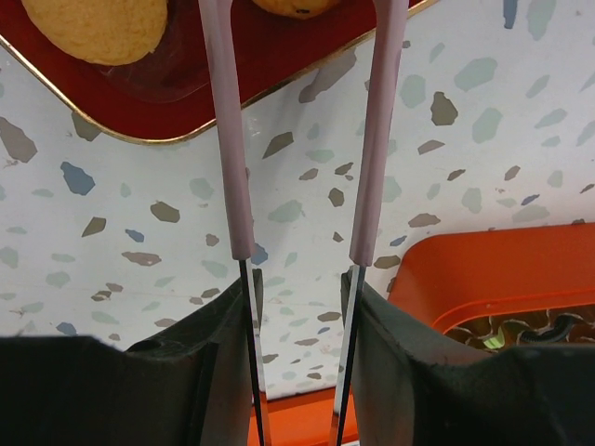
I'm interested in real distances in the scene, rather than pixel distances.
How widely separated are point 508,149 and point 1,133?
0.780 ft

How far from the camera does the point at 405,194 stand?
0.208m

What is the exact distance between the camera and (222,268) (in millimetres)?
227

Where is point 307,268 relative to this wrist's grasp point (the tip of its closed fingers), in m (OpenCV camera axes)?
(0.003, 0.009, 0.092)

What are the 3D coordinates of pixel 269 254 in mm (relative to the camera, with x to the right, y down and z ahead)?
(-22, 16, 225)

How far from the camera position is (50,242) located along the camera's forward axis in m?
0.191

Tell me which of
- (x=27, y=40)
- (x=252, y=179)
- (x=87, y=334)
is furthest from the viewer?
(x=87, y=334)

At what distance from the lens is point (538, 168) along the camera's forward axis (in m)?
0.209

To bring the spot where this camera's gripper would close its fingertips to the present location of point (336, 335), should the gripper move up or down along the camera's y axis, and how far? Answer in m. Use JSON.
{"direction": "down", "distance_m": 0.074}

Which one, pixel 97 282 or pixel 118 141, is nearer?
pixel 118 141

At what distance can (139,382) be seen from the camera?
4.4 centimetres

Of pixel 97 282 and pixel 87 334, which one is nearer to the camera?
pixel 97 282

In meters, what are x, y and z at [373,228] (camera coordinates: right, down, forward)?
(0.020, 0.000, 0.107)

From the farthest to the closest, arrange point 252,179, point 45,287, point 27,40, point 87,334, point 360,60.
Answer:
point 87,334 > point 45,287 > point 252,179 > point 360,60 > point 27,40

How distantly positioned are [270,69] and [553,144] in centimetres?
16.3

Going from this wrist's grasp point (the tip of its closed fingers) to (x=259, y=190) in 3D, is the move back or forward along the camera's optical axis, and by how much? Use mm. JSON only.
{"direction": "forward", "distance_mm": 40}

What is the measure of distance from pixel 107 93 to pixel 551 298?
0.242m

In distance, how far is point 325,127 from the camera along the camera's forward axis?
169mm

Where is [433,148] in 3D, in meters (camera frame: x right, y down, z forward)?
(0.066, -0.041, 0.187)

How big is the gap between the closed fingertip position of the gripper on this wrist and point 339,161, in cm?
6.5

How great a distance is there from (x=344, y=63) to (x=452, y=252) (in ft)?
0.448

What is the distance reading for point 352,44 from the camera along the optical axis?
124 mm

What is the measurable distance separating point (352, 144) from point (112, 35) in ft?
0.352

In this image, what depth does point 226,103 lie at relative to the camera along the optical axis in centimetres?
9.2

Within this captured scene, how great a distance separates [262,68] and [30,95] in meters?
0.091

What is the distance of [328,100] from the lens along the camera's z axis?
0.524 feet

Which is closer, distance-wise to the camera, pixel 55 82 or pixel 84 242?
pixel 55 82
